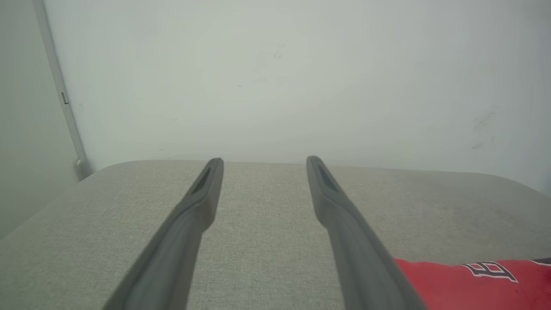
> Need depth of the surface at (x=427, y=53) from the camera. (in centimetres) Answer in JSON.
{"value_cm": 62.6}
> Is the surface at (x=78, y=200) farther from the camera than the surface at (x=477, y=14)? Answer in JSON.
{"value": false}
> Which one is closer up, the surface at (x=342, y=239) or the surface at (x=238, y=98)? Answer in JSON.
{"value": "surface at (x=342, y=239)"}
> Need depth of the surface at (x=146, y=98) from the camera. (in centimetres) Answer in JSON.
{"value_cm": 66.0}
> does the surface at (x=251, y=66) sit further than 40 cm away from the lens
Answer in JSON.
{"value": true}
